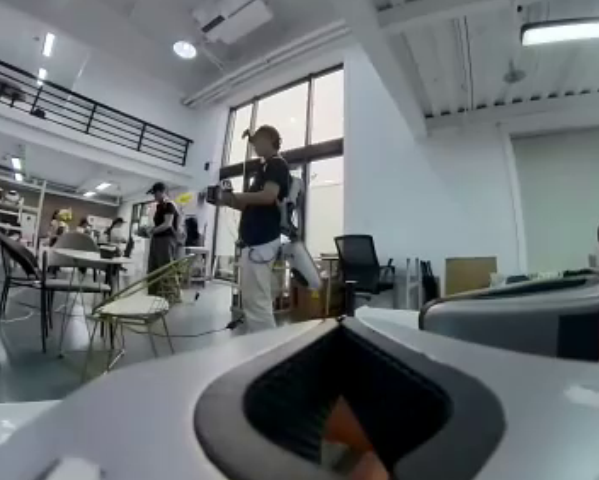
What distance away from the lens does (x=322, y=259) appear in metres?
3.631

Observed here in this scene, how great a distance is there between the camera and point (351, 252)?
2.637 meters

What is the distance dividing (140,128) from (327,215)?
4.988m

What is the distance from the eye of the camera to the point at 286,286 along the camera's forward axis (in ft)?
11.133

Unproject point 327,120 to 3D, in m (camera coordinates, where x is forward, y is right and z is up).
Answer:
(4.328, 0.483, 2.193)

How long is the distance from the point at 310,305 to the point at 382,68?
2671mm

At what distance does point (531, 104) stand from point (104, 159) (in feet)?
24.933

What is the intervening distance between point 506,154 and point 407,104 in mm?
1449

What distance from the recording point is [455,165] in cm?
278.9

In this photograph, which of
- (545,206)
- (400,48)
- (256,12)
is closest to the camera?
(400,48)

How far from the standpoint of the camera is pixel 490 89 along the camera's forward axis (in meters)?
2.104

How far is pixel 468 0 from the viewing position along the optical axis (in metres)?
1.013

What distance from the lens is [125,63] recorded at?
4.723 meters

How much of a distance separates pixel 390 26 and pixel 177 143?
629.3cm

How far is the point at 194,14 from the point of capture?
3.760 m

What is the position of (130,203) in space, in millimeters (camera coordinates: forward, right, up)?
(6663, -4782, 870)

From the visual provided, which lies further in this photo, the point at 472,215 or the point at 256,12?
the point at 256,12

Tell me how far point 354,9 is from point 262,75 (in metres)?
4.369

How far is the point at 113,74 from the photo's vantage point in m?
4.600

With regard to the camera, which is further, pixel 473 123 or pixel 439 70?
pixel 473 123

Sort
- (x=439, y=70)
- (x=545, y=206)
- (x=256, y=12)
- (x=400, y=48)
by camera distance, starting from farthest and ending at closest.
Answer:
(x=256, y=12), (x=545, y=206), (x=439, y=70), (x=400, y=48)

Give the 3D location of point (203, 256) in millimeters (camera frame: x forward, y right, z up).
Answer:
(5473, -2048, -375)

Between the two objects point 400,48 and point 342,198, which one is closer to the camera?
point 400,48
